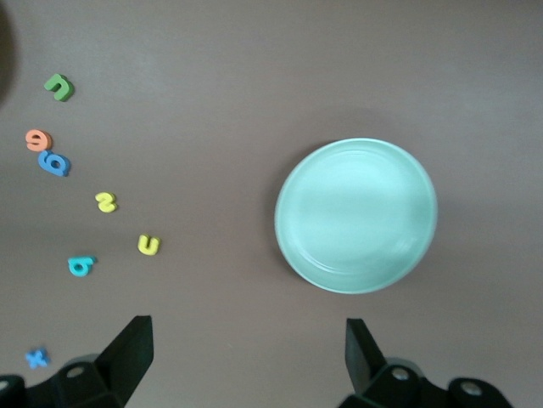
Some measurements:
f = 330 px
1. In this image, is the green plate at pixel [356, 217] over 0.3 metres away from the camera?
yes
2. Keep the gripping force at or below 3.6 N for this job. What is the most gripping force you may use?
3.6 N
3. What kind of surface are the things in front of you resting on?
They are on a plain, smooth grey surface.
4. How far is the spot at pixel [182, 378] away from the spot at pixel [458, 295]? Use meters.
0.41 metres
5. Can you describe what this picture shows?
A round plate and several small, colourful letter-shaped pieces lie on a plain surface, with two black gripper fingers at the bottom edge.
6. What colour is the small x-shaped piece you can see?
It is blue.
